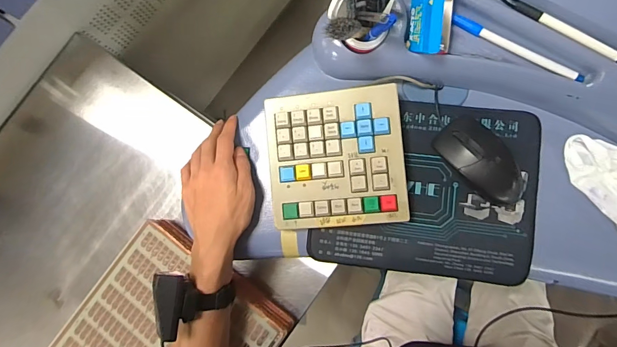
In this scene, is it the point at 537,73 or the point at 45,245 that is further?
the point at 45,245

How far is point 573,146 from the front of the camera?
0.399m

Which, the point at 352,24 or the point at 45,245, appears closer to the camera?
the point at 352,24

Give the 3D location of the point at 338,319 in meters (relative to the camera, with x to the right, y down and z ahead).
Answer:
(0.089, 0.434, 1.102)

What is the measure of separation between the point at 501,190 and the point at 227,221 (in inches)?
12.18

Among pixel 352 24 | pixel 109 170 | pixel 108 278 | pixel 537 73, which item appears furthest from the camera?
pixel 109 170

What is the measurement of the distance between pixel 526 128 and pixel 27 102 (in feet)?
2.580

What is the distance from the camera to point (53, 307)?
0.588 metres

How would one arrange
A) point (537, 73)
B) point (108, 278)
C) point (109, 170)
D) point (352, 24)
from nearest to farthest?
point (352, 24) < point (537, 73) < point (108, 278) < point (109, 170)

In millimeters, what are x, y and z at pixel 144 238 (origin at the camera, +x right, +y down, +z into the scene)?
(-231, 92, 527)

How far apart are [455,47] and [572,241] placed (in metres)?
0.261

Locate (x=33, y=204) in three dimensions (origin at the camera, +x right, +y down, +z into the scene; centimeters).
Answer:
(-45.4, 5.0, 61.9)

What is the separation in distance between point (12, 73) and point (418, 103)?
25.48 inches

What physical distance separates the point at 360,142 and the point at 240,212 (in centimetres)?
16.1

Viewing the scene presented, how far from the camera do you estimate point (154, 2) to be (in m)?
0.743

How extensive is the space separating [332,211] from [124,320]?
0.338 metres

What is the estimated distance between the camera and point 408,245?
427mm

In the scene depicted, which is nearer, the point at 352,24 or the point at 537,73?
the point at 352,24

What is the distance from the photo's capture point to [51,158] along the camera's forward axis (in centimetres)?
62.5

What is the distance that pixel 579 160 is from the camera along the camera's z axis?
0.400 meters

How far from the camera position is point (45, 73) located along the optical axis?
2.135 ft

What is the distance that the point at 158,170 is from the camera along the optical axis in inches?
23.53

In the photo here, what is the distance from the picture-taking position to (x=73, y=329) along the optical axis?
0.526 meters
